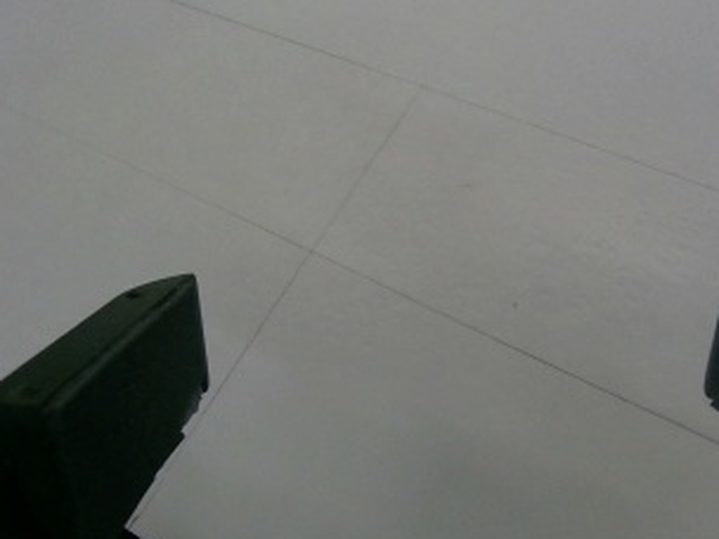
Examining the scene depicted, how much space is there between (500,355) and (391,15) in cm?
17.5

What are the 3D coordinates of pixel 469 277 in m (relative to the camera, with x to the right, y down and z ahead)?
(0.041, 0.003, 0.186)

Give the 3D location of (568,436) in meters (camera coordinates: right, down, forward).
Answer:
(0.067, 0.053, 0.159)

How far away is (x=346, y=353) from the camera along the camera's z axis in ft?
0.595

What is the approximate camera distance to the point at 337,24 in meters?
0.251

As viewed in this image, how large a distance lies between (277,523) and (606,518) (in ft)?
0.327

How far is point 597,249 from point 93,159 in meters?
0.214

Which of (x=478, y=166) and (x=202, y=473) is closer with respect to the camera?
(x=202, y=473)

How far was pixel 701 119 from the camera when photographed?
20.1 centimetres

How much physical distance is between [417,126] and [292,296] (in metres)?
0.090

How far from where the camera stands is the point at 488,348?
0.174 m

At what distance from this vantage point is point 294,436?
172 mm

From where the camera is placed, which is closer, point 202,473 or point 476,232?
point 202,473

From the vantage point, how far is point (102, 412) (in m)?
0.066

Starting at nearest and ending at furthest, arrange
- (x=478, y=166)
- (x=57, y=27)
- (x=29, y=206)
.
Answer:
(x=478, y=166)
(x=29, y=206)
(x=57, y=27)

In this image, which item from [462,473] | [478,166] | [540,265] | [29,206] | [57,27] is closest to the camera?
[462,473]

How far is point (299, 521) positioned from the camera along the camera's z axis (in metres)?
0.161

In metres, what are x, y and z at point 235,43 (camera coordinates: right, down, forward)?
(-0.060, -0.110, 0.255)

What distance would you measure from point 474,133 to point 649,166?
71 millimetres

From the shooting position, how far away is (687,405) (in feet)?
0.514

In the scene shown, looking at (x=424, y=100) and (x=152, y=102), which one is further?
(x=152, y=102)

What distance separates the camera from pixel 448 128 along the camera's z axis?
21.6 cm

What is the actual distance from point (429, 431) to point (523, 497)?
0.035 metres
